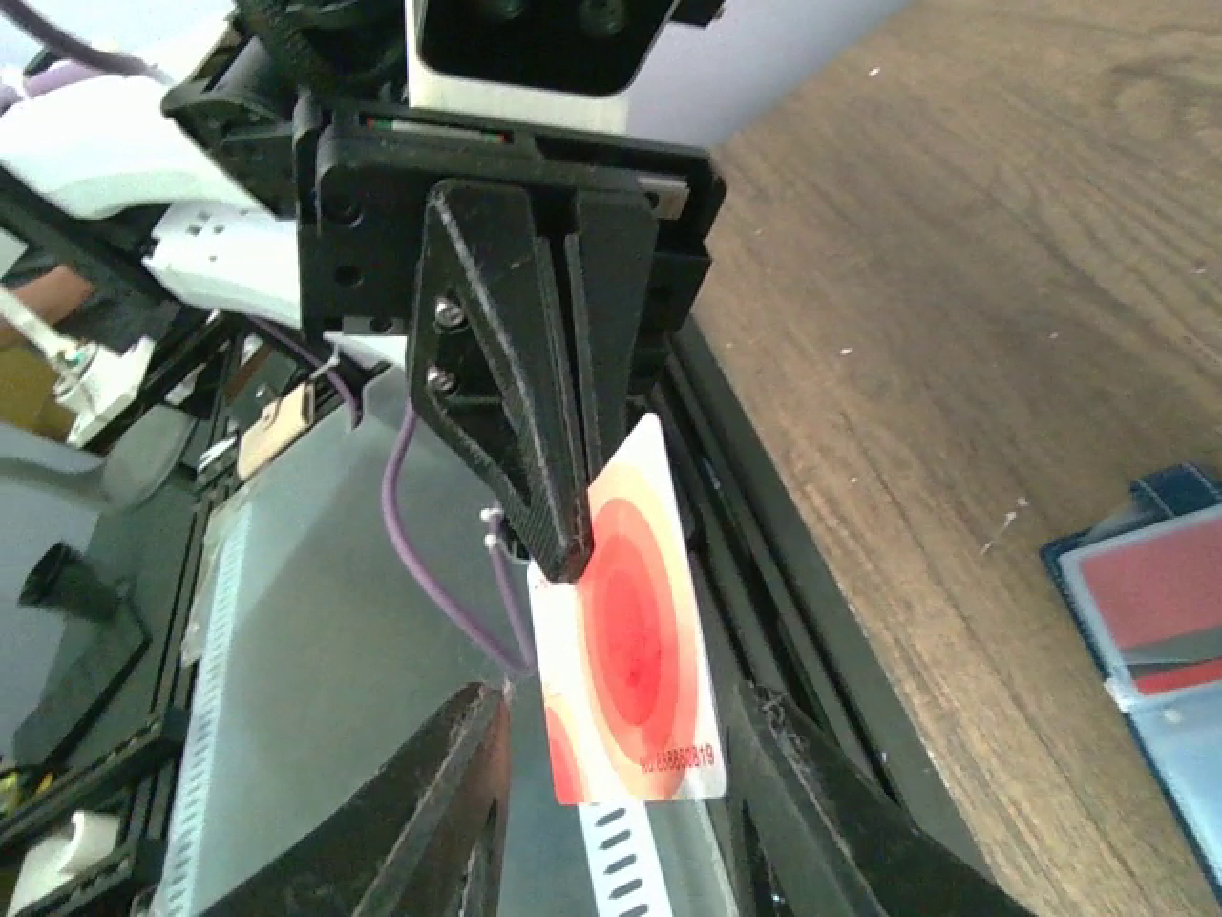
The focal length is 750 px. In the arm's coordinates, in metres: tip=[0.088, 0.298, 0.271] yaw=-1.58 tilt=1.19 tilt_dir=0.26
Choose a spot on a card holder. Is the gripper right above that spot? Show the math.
Card holder: pixel (1146, 602)
Spot straight below the gripper: (672, 754)
Offset right in the picture ≈ 0.081 m
Offset up in the picture ≈ 0.101 m
Picture right, in the arm's axes = (cos(yaw), sin(yaw)) = (cos(-1.58), sin(-1.58)) = (-0.009, -1.000)
Picture up, in the arm's axes = (-sin(yaw), cos(yaw)) = (1.000, -0.009)
Move = offset right × picture right + offset up × picture up = 0.081 × (-0.009, -1.000) + 0.101 × (1.000, -0.009) = (0.100, -0.082) m
Goal = tip + move = (0.088, 0.298) + (0.100, -0.082) = (0.188, 0.216) m
Distance to move = √(0.100² + (-0.082)²) = 0.129 m
Lined up (within 0.02 m)? 0.129 ≥ 0.02, so no
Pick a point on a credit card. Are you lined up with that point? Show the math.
Credit card: pixel (638, 650)
Spot straight below the gripper: (672, 754)
Offset right in the picture ≈ -0.005 m
Offset up in the picture ≈ 0.017 m
Picture right, in the arm's axes = (cos(yaw), sin(yaw)) = (cos(-1.58), sin(-1.58)) = (-0.009, -1.000)
Picture up, in the arm's axes = (-sin(yaw), cos(yaw)) = (1.000, -0.009)
Move = offset right × picture right + offset up × picture up = -0.005 × (-0.009, -1.000) + 0.017 × (1.000, -0.009) = (0.017, 0.005) m
Goal = tip + move = (0.088, 0.298) + (0.017, 0.005) = (0.105, 0.303) m
Distance to move = √(0.017² + 0.005²) = 0.018 m
Lined up (within 0.02 m)? 0.018 < 0.02, so yes
